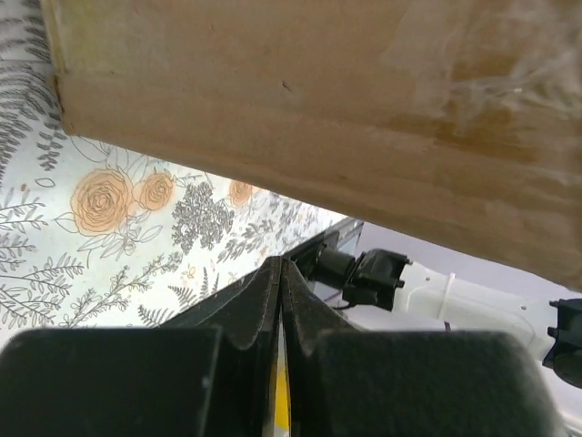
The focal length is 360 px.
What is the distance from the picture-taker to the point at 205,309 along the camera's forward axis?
1.125 feet

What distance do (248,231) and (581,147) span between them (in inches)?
12.39

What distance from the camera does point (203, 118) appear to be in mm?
127

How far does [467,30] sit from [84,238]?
205mm

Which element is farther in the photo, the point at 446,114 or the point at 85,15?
the point at 85,15

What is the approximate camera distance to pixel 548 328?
0.425 metres

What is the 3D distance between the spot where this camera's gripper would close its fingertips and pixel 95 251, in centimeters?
12.8

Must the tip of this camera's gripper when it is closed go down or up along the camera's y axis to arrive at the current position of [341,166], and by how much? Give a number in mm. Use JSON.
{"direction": "up", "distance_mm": 35}

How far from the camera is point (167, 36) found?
0.121 meters

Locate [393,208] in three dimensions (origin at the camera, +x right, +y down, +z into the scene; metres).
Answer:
(0.032, -0.004, 0.105)

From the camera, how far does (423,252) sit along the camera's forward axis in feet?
2.638

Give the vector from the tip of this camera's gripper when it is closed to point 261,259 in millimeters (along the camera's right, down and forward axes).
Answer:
(-25, 26, 276)

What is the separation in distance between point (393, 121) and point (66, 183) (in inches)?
6.57

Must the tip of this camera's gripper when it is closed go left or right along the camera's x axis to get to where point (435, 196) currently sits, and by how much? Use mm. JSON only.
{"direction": "right", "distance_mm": 43}

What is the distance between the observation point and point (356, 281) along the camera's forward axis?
0.539 meters

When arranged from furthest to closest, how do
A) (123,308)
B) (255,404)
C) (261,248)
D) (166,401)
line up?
(261,248) > (123,308) > (255,404) > (166,401)

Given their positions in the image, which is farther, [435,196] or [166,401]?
[435,196]

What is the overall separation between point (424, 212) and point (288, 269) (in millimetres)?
49

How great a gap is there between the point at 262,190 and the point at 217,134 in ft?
0.816

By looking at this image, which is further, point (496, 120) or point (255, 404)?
point (496, 120)

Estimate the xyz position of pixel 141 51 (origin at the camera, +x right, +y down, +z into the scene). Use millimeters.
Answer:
(-52, -62, 129)

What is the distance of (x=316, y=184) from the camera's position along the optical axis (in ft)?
0.376

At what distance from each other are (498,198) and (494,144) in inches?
0.55

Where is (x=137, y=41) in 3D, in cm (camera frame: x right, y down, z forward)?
(-5.3, -6.5, 12.8)

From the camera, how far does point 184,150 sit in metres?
0.137

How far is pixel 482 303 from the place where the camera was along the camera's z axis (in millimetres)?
466

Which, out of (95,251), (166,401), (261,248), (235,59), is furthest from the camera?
(261,248)
